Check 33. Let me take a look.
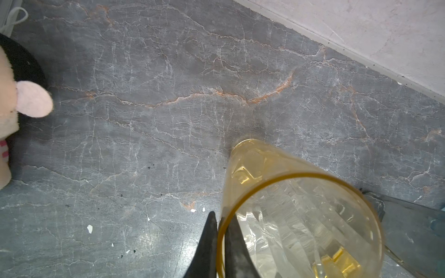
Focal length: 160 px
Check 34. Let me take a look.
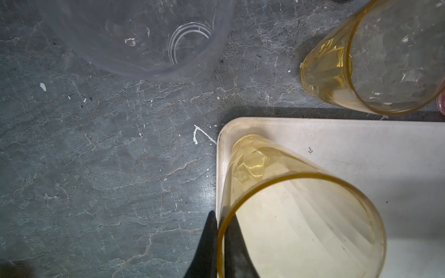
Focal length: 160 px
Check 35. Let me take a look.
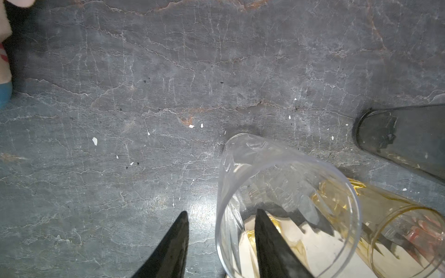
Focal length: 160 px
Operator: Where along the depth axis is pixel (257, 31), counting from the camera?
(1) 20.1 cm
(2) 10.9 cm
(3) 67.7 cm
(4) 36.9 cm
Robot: 1
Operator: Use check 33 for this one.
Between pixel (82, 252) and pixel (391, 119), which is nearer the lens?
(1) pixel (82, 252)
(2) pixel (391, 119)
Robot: 1
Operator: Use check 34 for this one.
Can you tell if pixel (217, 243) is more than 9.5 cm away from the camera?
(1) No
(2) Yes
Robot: 1
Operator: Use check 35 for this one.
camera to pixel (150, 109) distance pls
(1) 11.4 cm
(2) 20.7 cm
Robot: 2
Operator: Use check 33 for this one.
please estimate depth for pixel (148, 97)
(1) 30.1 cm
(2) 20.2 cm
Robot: 2
